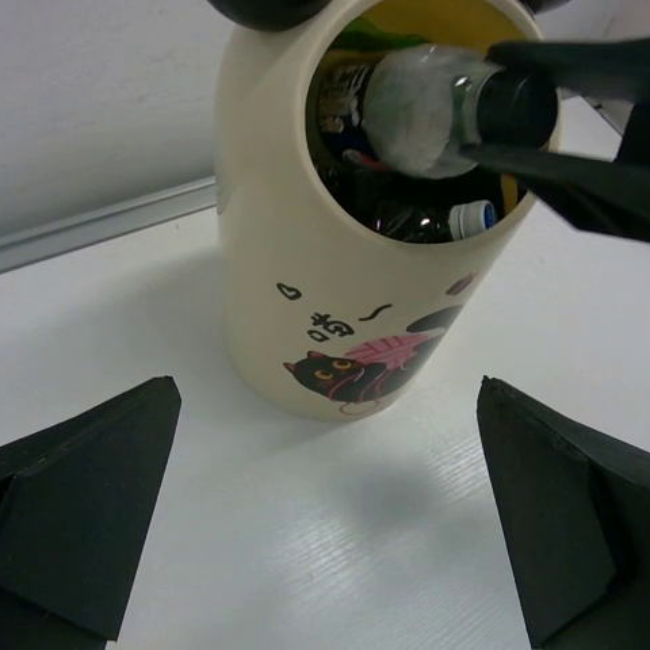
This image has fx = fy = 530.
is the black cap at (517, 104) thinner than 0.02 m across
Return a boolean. False
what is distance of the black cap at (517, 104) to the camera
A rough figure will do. 0.20 m
